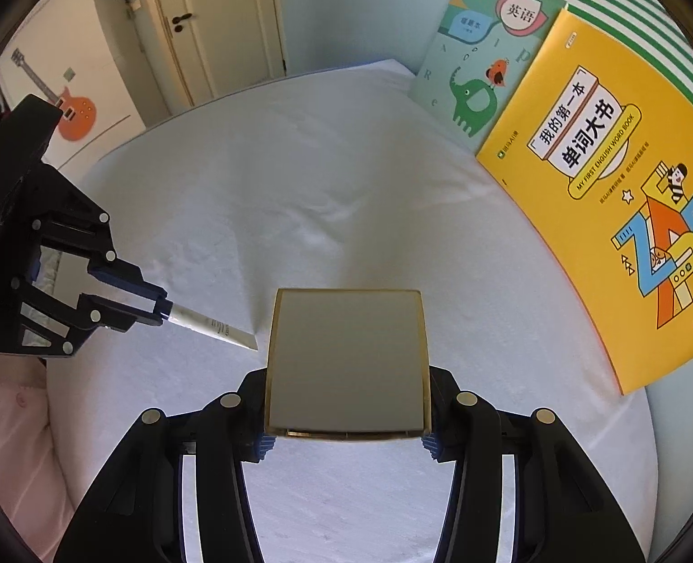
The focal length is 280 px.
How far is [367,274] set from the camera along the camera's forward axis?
0.23m

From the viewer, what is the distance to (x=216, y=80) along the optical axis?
132.2cm

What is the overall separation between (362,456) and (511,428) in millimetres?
131

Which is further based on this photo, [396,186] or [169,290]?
[396,186]

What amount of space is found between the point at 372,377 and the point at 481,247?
0.674 ft

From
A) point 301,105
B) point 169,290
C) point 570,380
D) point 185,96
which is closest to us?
point 570,380

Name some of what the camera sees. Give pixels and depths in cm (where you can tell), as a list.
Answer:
- tube [208,325]: 16.7 cm
- yellow word book [606,210]
- guitar wall sticker [68,106]
- green elephant book [471,70]: 25.3 cm
- door [218,33]

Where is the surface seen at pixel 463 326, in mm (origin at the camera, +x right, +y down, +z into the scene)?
(92, 35, 202)

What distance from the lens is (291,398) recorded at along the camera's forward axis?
0.07 m

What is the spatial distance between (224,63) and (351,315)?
6.690 feet

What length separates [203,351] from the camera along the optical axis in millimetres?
198

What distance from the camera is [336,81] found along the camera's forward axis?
0.40 m

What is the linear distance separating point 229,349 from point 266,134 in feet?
0.92

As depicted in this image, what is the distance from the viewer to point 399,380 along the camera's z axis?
0.08 meters

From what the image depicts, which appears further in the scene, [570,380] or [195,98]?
[195,98]

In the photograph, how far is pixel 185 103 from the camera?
157.4cm

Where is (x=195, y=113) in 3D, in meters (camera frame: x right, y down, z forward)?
(-0.281, -0.310, 0.387)

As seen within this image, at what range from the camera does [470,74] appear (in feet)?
0.84
